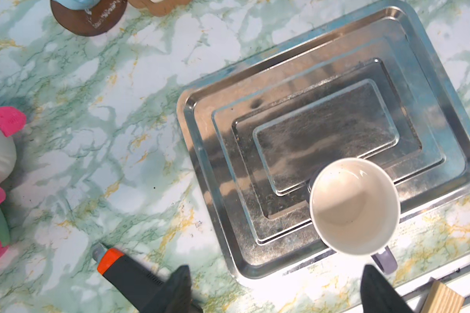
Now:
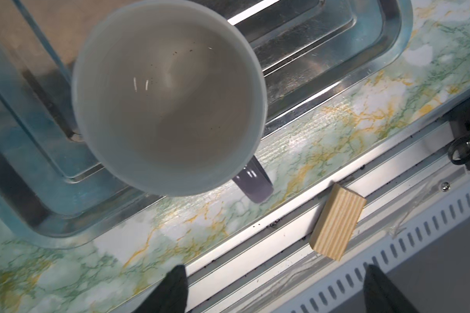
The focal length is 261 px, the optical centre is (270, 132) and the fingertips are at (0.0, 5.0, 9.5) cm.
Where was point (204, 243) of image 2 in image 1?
[332, 308]
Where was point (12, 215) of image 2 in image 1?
[231, 257]
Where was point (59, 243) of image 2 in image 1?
[249, 283]
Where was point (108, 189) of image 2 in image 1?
[278, 252]
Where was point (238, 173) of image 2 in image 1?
[381, 249]
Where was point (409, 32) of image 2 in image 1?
out of view
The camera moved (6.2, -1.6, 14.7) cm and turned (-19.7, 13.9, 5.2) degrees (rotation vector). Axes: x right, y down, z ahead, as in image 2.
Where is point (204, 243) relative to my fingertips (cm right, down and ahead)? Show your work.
In image 1: (332, 308)
Lens distortion: small
Without the rotation = (332, 308) rotated by (19.7, -13.9, -5.2) degrees = (272, 193)
Disparity in x = 272 - 204 = 68 px
Pixels from centre = 272 - 270 = 2 px
Depth = (focal length * move right - pixels from centre * move ahead) / disparity = (261 * 6.2 - 2 * 14.7) / 68 = (1618.2 - 29.4) / 68 = 1588.8 / 68 = 23.4 cm
Right of the camera ≈ -5.9 cm
Down from the camera ≈ 9.4 cm
From the fingertips = (right, down, depth) - fingertips = (-5.9, 9.4, 23.4) - (0.0, 5.0, 9.5) = (-5.9, 4.4, 13.9) cm
If I closed now, would that point be between the fingertips? no
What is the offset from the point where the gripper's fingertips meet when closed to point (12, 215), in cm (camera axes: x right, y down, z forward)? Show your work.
In image 1: (231, 257)
Lens distortion: small
Without the rotation = (231, 257) rotated by (19.7, -13.9, -5.2) degrees = (177, 168)
Disparity in x = 177 - 12 = 165 px
Pixels from centre = 177 - 270 = -93 px
Depth = (focal length * move right - pixels from centre * move ahead) / disparity = (261 * 6.2 - (-93) * 14.7) / 165 = (1618.2 - (-1367.1)) / 165 = 2985.3 / 165 = 18.1 cm
Right of the camera ≈ -17.9 cm
Down from the camera ≈ 5.4 cm
From the fingertips = (right, down, depth) - fingertips = (-17.9, 5.4, 18.1) - (0.0, 5.0, 9.5) = (-17.9, 0.4, 8.6) cm
If I closed now, would that point be between the fingertips? no
